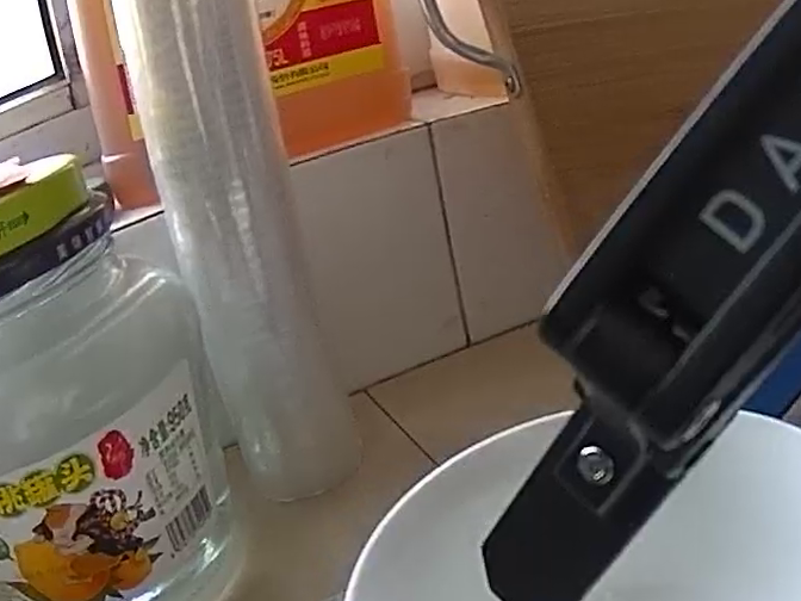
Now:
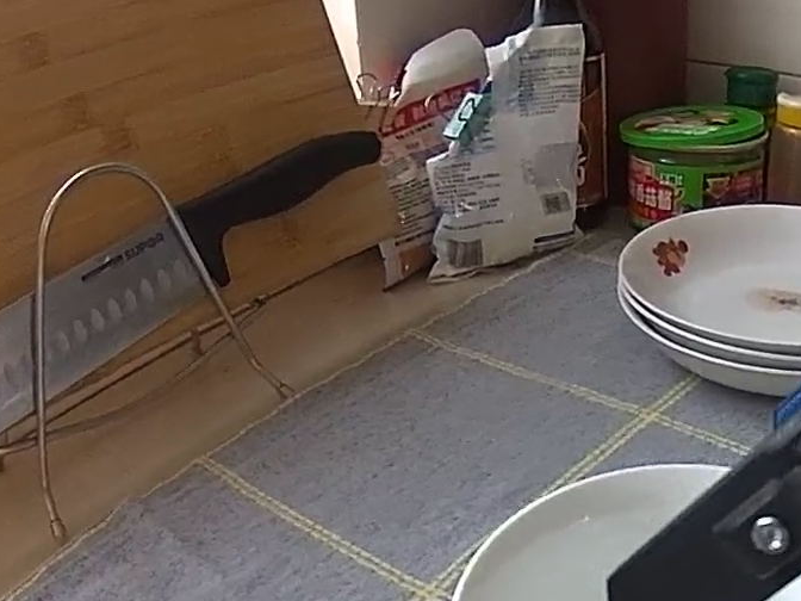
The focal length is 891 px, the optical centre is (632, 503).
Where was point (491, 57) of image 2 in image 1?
out of view
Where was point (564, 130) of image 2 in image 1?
out of view
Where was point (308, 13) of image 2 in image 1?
out of view
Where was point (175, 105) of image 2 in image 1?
out of view
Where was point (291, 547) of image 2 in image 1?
out of view
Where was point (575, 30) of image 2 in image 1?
out of view
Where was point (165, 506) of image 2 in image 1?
out of view
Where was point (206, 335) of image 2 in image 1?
out of view
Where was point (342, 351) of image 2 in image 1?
out of view
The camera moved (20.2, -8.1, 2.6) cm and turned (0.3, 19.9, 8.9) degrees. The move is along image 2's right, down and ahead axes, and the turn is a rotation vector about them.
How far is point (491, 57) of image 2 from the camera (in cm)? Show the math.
In image 1: out of view, so can't triangulate
Depth ≈ 51.1 cm
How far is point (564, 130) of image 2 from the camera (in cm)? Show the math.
In image 1: out of view, so can't triangulate
Depth ≈ 54.8 cm
